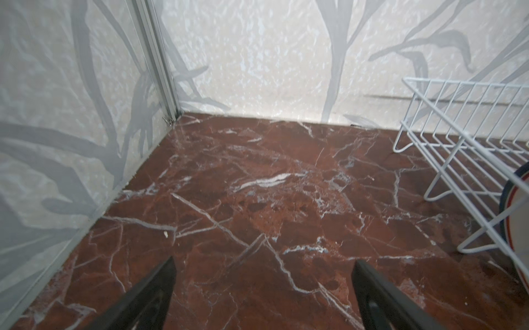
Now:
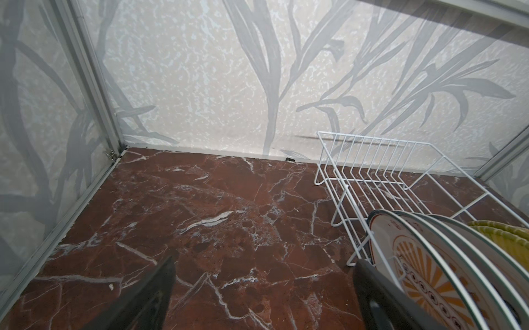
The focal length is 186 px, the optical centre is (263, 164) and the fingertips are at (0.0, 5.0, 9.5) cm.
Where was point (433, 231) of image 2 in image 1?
out of view
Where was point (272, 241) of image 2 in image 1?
[342, 209]
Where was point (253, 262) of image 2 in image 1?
[319, 230]
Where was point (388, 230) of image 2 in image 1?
out of view
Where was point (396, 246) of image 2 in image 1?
out of view
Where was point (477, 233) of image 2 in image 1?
out of view
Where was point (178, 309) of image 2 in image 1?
[233, 268]
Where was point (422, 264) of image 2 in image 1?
out of view
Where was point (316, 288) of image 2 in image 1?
[412, 274]
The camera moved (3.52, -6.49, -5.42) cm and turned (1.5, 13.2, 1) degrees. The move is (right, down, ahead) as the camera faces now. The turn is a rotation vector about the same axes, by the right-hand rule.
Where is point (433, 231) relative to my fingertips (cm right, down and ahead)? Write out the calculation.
Match in image 1: out of view, so can't triangulate
Depth by eye ≈ 18.9 cm
Right of the camera ≈ 17.3 cm
Down from the camera ≈ 6.5 cm
Offset = (right, down, depth) - fingertips = (17.3, 6.5, 18.9) - (0.0, 5.0, 9.5) = (17.3, 1.5, 9.4) cm
Is that point where the fingertips would close? no
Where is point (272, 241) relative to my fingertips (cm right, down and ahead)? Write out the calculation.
Match in image 1: (342, 209)
Lens distortion: small, but non-square pixels can throw off triangulation
Depth by eye ≈ 34.0 cm
Right of the camera ≈ 1.5 cm
Down from the camera ≈ 13.2 cm
Offset = (right, down, depth) - fingertips = (1.5, 13.2, 34.0) - (0.0, 5.0, 9.5) = (1.5, 8.2, 24.5) cm
Is that point where the fingertips would close? no
